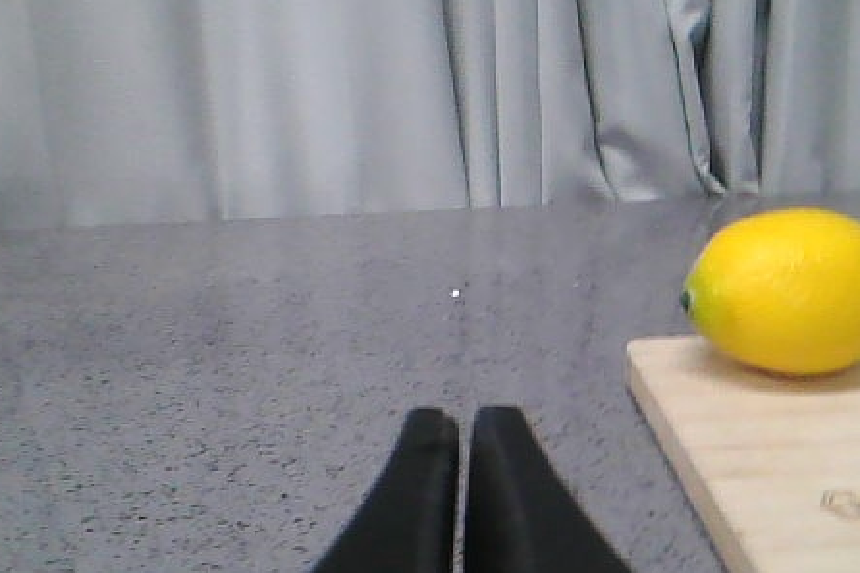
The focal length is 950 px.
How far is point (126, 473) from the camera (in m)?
0.373
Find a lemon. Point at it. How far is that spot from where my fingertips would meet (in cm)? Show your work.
Where the fingertips would meet: pixel (462, 474), depth ~ 11.6 cm
Lemon: pixel (797, 290), depth ~ 36.0 cm
Ahead = object depth - fingertip depth = 36.0 - 11.6 = 24.4 cm
Right of the fingertips ~ 12.5 cm
Down from the fingertips ~ -0.1 cm
Distance = sqrt(ahead**2 + right**2 + down**2) = sqrt(24.4**2 + 12.5**2 + (-0.1)**2) = 27.4 cm
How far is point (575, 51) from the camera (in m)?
0.731
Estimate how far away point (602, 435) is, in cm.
38.7
